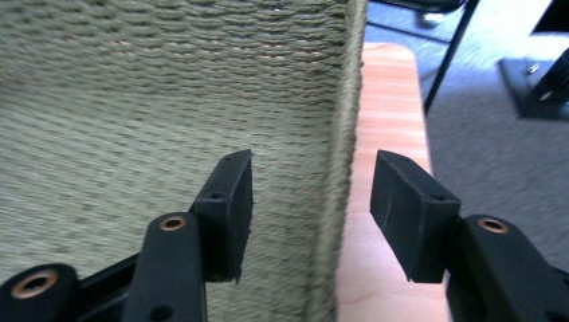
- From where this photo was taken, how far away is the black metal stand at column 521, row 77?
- About 1.094 metres
